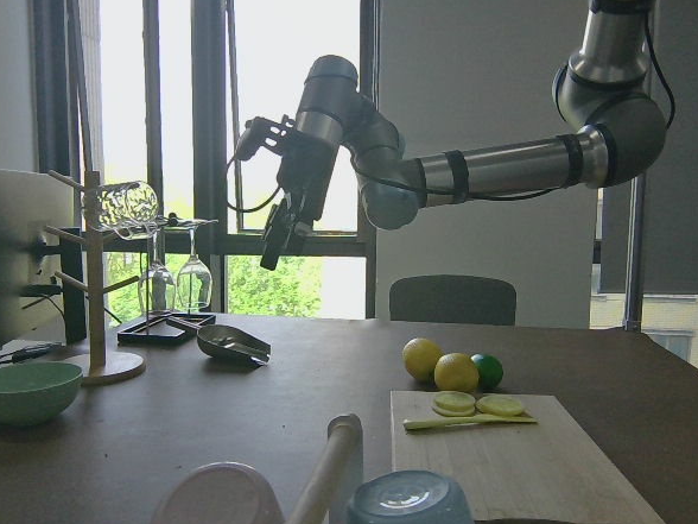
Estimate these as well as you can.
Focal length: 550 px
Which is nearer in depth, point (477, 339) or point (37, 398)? point (37, 398)
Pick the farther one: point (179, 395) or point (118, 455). point (179, 395)
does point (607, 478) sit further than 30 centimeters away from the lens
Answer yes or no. yes
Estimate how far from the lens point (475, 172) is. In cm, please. 77.5
